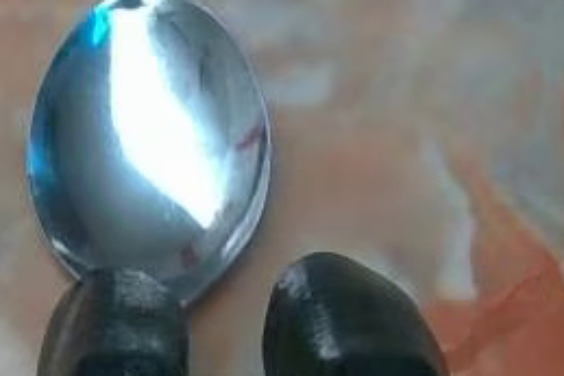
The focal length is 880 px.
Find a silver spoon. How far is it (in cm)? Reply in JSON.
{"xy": [149, 151], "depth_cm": 14.6}
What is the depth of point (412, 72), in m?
0.17
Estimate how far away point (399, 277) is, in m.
0.14
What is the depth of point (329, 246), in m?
0.14
